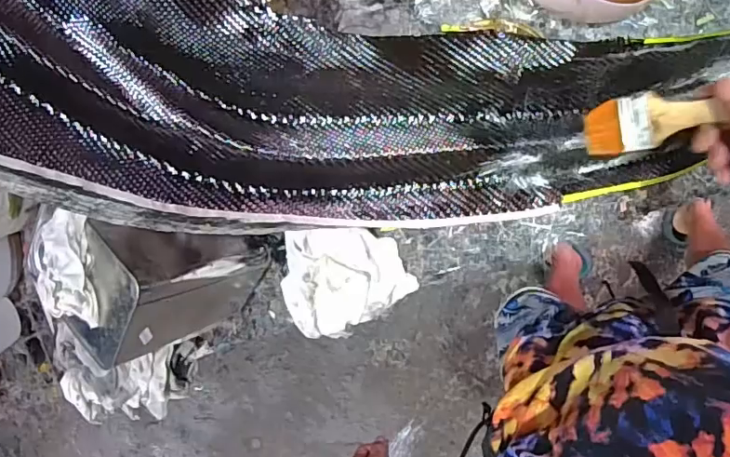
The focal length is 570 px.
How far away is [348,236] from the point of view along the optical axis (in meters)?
0.638

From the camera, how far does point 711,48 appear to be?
0.382 metres

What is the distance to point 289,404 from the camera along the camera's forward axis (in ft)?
5.398

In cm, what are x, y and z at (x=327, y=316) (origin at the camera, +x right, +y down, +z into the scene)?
(-4.7, 10.2, 67.4)

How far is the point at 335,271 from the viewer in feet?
2.124

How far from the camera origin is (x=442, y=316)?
1439 millimetres

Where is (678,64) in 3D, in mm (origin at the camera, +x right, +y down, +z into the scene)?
(248, -138, 402)

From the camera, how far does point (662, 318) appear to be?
1.831 ft

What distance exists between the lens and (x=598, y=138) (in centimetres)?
39.0

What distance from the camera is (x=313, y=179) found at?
0.428m

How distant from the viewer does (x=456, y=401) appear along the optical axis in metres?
1.499
